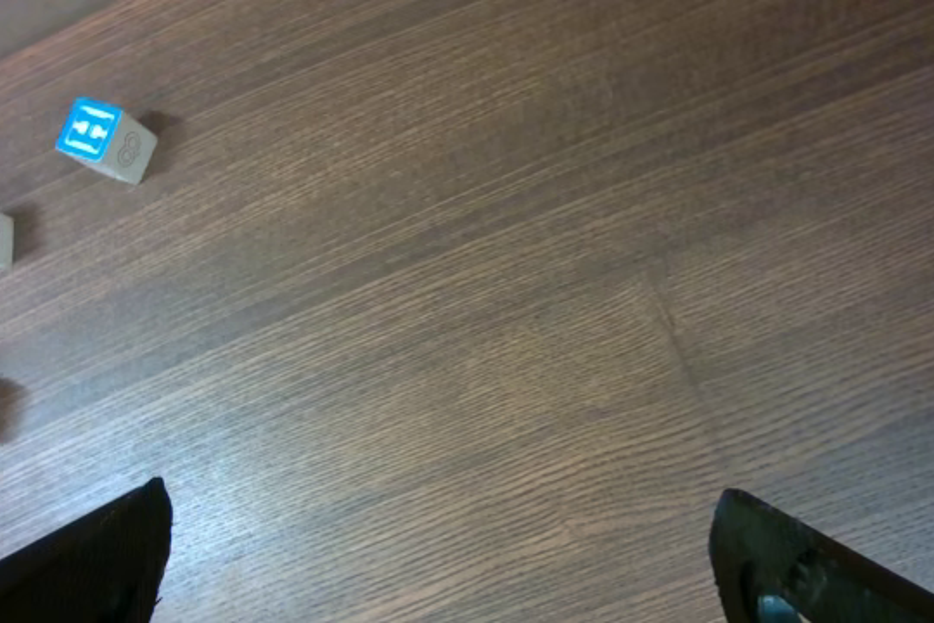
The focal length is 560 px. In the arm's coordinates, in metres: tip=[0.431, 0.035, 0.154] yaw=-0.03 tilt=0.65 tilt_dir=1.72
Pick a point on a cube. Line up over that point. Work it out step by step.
Cube: pixel (106, 139)
Spot straight below the gripper: (490, 463)
Gap right in the picture: about -0.193 m
Gap up in the picture: about 0.158 m
Picture right, in the arm's axes = (cos(yaw), sin(yaw)) = (cos(-0.03), sin(-0.03)) = (1.000, -0.030)
Picture up, in the arm's axes = (-sin(yaw), cos(yaw)) = (0.030, 1.000)
Move = gap right * picture right + gap up * picture up = -0.193 * (1.000, -0.030) + 0.158 * (0.030, 1.000) = (-0.188, 0.164) m
Goal = tip + move = (0.431, 0.035) + (-0.188, 0.164) = (0.243, 0.199) m
Distance to move = sqrt((-0.188)^2 + 0.164^2) = 0.249 m
Lined up before moving (within 0.02 m)? 0.249 >= 0.02, so no
